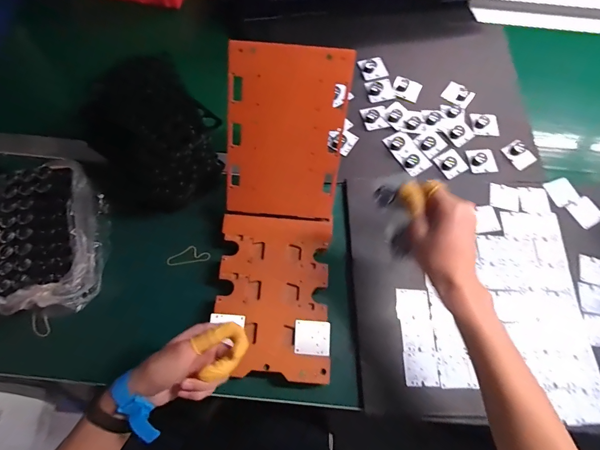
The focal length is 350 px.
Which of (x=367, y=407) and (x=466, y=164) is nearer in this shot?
(x=367, y=407)

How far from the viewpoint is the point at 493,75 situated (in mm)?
712

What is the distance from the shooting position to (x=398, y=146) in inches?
25.22

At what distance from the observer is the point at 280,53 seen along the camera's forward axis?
447mm

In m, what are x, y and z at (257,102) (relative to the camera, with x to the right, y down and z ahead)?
(-0.058, -0.165, 0.470)

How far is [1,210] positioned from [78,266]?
139mm

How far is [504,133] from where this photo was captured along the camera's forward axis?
26.66 inches

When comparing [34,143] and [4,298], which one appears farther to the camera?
[34,143]

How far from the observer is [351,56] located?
1.480ft

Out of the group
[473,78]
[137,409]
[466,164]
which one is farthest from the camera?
[473,78]

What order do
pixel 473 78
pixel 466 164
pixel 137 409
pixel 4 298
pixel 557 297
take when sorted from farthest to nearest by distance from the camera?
pixel 473 78, pixel 466 164, pixel 557 297, pixel 4 298, pixel 137 409

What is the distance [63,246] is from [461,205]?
51.7 centimetres

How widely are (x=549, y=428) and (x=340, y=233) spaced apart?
0.339 m

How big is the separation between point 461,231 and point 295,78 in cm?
27.6

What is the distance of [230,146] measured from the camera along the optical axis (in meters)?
0.496

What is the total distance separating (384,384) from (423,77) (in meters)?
0.587

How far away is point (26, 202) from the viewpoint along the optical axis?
48.0 cm

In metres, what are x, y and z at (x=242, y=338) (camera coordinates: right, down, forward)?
(-0.066, 0.128, 0.394)

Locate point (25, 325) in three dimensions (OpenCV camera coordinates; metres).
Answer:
(-0.390, 0.143, 0.478)

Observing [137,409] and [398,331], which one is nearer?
[137,409]

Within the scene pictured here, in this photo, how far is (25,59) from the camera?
0.790 metres

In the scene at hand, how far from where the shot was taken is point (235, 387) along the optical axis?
1.560ft

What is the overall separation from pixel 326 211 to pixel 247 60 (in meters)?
0.238
